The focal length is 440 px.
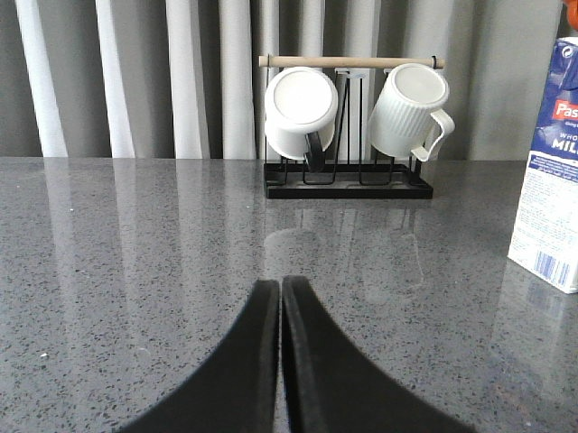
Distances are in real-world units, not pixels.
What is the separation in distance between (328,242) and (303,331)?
14.76 inches

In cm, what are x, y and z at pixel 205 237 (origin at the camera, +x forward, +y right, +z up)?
(46.0, -8.7, -4.3)

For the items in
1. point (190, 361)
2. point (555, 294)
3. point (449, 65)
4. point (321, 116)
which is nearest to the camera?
point (190, 361)

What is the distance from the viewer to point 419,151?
0.58 meters

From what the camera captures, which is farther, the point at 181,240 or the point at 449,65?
the point at 449,65

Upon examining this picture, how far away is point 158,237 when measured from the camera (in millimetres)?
457

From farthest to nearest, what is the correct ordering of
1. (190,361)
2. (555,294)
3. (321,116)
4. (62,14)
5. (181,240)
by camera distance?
1. (62,14)
2. (321,116)
3. (181,240)
4. (555,294)
5. (190,361)

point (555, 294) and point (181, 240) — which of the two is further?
point (181, 240)

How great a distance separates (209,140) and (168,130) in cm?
7.6

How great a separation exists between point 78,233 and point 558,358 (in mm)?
438

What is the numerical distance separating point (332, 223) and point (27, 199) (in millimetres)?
379

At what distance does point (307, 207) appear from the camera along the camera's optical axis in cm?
54.9

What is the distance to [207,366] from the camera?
2.91 inches

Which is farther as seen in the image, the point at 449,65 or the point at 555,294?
the point at 449,65

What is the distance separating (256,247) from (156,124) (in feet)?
1.36

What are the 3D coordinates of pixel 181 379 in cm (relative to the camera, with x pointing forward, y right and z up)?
(26.8, -6.5, -11.0)

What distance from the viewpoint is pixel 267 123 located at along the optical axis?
549mm

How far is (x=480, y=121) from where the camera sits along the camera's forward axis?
0.80 m

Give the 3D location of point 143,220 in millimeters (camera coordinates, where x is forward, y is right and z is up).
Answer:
(500, -164, -27)

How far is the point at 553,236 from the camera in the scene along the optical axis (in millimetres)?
384

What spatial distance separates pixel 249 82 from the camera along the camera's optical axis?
0.73 metres

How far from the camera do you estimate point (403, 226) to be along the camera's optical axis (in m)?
0.50

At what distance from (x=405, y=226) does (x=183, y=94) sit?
0.42 metres
